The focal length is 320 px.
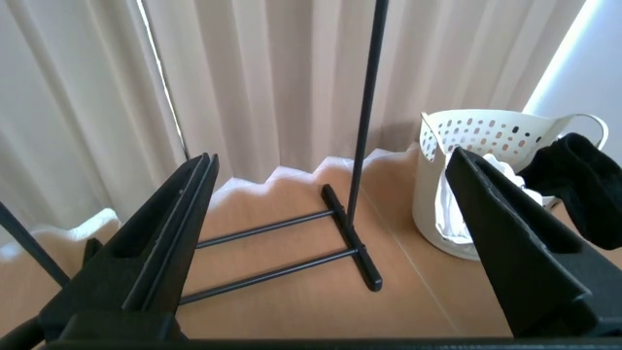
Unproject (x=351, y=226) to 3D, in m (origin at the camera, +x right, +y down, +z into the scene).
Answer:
(0.130, 0.161, 0.999)

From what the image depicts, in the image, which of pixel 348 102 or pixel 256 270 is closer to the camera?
pixel 256 270

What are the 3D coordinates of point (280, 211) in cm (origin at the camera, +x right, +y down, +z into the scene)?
(-10.1, 12.7, 110.6)

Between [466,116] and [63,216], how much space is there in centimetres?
128.2

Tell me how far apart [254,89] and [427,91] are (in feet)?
2.048

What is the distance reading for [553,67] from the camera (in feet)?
4.095

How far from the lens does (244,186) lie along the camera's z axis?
1.183 meters

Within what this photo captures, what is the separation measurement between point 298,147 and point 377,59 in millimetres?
534

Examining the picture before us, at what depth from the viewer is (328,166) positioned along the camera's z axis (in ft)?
4.160

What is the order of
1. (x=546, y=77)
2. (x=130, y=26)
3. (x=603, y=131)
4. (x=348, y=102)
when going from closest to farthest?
(x=130, y=26), (x=603, y=131), (x=348, y=102), (x=546, y=77)

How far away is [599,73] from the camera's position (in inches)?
43.86

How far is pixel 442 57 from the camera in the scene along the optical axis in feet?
3.491

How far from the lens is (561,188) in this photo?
713mm

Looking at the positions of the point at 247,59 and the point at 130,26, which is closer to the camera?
the point at 130,26

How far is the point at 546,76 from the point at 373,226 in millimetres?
961

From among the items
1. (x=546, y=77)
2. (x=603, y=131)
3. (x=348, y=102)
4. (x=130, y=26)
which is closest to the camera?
(x=130, y=26)

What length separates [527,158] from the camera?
991 mm

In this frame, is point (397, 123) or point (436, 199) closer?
point (436, 199)

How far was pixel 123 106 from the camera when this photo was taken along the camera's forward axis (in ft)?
2.739

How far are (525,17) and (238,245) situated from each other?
47.57 inches

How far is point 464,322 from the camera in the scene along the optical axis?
834mm

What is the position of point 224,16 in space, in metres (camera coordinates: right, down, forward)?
(-0.202, -0.375, 0.749)

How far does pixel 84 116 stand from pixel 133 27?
0.858 ft
